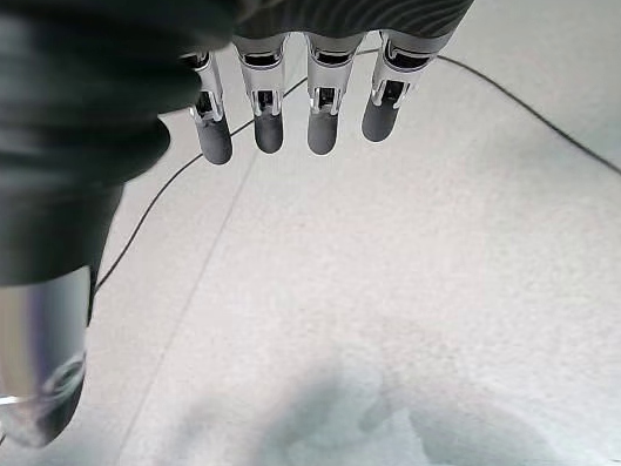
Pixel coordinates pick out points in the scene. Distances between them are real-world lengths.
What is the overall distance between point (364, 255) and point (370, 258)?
1.1 cm

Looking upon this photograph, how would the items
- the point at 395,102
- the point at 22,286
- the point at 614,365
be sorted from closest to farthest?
the point at 22,286 < the point at 395,102 < the point at 614,365

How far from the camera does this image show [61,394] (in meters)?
0.069

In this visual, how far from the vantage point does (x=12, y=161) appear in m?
0.044

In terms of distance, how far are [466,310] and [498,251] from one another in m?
0.099

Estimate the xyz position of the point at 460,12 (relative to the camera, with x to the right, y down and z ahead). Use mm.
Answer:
(36, -54, 94)

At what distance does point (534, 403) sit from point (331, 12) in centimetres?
50.1

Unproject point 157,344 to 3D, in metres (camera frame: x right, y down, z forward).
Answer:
(-0.249, 0.181, 0.595)

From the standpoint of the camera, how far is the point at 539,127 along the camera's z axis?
0.620m

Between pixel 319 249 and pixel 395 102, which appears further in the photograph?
pixel 319 249

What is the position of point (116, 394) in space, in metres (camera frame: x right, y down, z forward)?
(-0.302, 0.252, 0.568)

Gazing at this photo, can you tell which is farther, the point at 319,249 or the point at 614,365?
the point at 319,249

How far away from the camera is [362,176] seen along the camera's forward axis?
66.7 centimetres

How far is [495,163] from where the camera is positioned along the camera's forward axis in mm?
611

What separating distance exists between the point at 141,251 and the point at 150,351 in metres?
0.206

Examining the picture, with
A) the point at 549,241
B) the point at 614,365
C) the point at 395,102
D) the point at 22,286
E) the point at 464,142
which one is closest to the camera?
the point at 22,286

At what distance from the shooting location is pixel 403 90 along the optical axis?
149 millimetres

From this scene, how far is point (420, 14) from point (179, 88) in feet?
0.197

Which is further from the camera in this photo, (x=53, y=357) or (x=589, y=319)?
(x=589, y=319)

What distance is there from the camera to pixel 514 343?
0.479 m

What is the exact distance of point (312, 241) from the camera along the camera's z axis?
62.5cm

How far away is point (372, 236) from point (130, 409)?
0.455 metres

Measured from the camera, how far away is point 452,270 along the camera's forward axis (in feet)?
1.790
